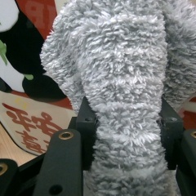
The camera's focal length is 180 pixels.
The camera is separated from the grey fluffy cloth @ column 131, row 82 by 76 mm.
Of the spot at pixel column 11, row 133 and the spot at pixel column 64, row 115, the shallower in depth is the spot at pixel column 64, row 115.
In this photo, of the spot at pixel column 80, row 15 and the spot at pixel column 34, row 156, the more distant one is the spot at pixel column 34, row 156.
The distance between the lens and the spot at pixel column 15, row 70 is 181 mm.
